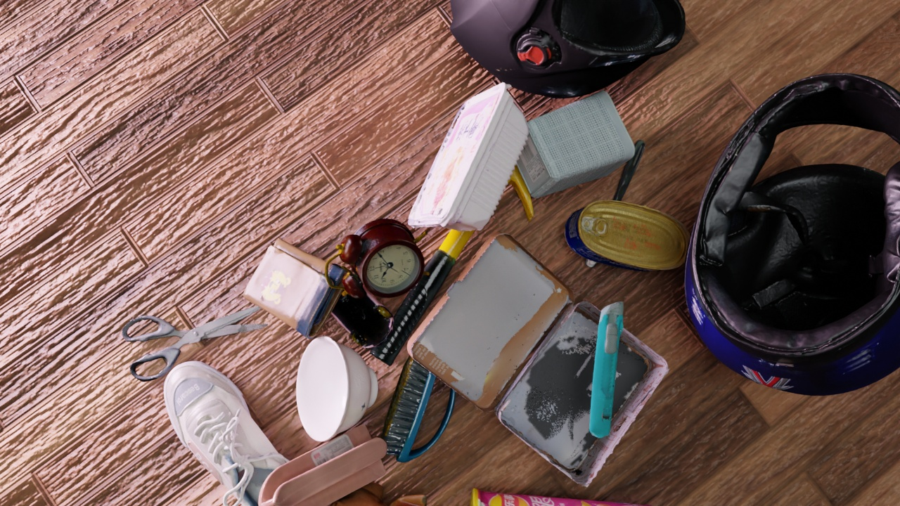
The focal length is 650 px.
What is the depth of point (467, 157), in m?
0.712
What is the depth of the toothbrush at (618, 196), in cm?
82.3
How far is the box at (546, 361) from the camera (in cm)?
75.1
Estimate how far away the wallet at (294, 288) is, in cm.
77.5
